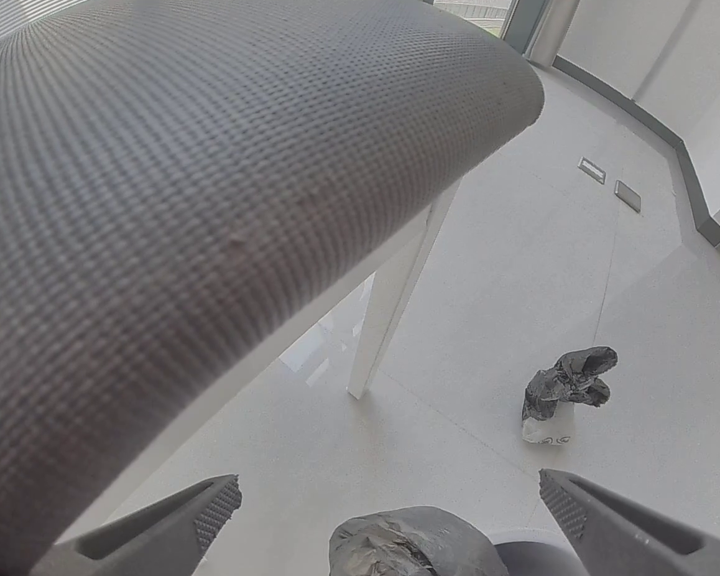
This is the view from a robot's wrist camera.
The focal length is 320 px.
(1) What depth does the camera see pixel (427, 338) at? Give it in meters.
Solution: Roughly 0.533 meters
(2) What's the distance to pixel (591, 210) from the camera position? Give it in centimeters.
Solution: Roughly 83.9 centimeters
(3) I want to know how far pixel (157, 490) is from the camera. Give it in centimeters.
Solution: Roughly 35.0 centimeters
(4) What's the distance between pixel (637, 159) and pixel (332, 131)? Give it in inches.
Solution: Roughly 74.0 inches
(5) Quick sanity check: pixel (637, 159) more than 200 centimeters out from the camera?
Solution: No
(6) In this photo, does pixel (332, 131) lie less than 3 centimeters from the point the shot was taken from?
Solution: No
